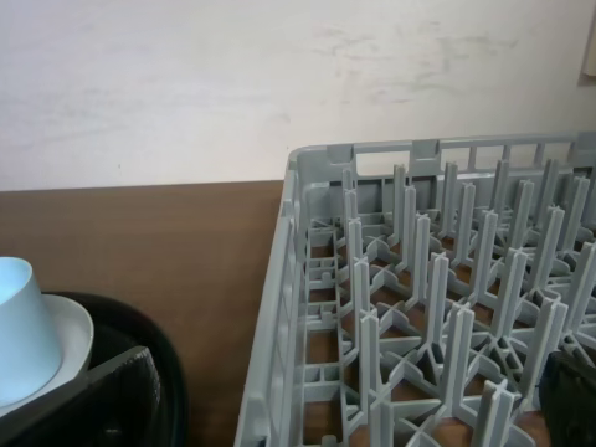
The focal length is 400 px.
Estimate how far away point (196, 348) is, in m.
0.335
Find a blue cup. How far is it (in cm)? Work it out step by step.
Location: (6, 345)
Endpoints: (7, 257), (7, 404)
Size in the image = 404 - 257 = 147 px
True size ≈ 10.0 cm
Distance from the camera = focal length × true size / size in the image = 400 × 10.0 / 147 = 27.2 cm
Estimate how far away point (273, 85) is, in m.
0.563
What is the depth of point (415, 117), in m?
0.587
